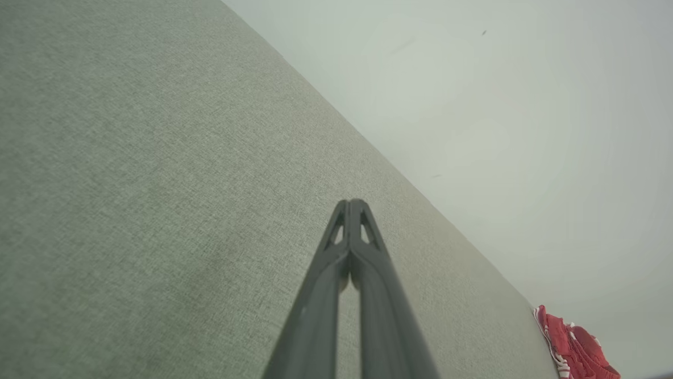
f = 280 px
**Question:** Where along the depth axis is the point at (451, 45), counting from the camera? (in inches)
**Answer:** About 20.7 in.

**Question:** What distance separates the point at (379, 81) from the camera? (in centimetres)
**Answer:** About 57.6 cm.

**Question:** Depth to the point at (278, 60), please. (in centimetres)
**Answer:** About 40.5 cm.

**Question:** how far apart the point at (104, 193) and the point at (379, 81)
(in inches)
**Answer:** About 20.8 in.

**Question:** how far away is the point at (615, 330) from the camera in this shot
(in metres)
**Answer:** About 0.840 m.

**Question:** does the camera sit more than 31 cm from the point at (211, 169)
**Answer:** No.

